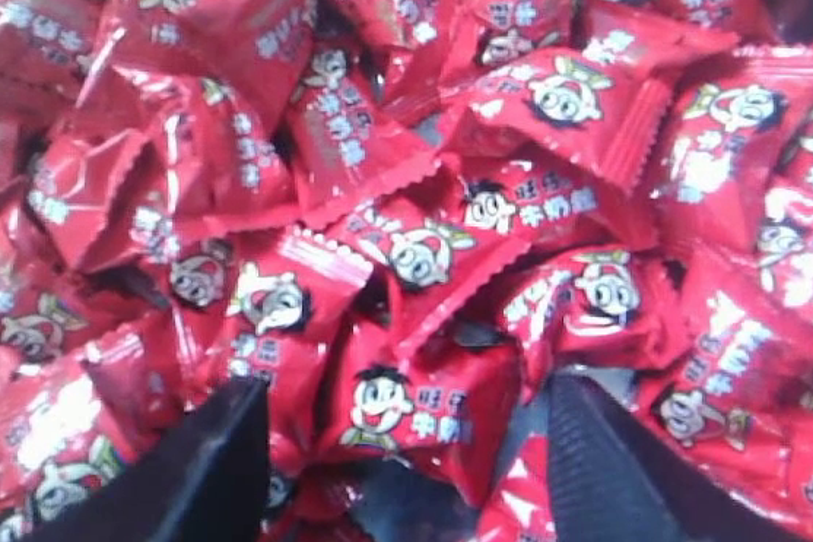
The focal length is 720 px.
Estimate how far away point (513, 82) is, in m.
0.13
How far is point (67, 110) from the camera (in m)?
0.15
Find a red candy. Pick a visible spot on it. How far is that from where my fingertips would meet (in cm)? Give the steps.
Where the fingertips would meet: at (411, 425), depth ≈ 12.0 cm
Red candy: at (740, 107), depth ≈ 12.9 cm
Ahead = object depth − fingertip depth = 12.9 − 12.0 = 0.9 cm
Right of the fingertips ≈ 5.9 cm
Down from the fingertips ≈ -5.4 cm
Distance = √(ahead² + right² + down²) = √(0.9² + 5.9² + (-5.4)²) = 8.0 cm
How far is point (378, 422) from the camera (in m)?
0.12
